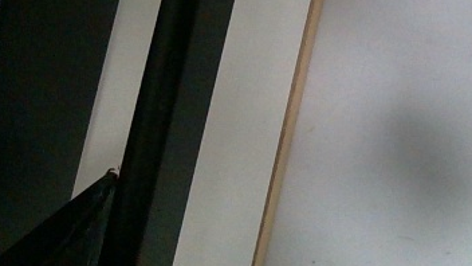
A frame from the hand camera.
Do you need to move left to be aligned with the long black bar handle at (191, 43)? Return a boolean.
true

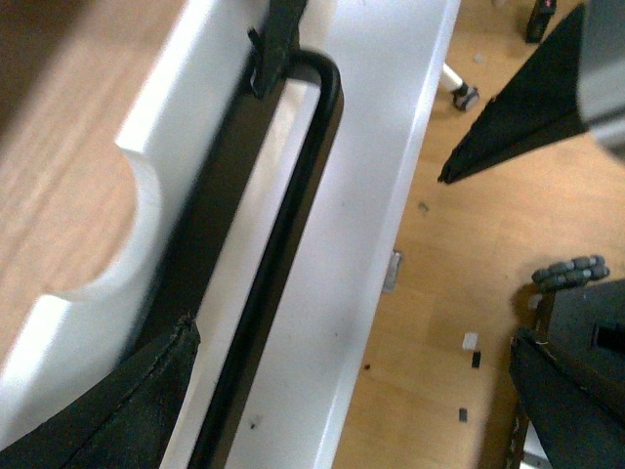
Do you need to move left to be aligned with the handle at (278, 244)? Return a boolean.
true

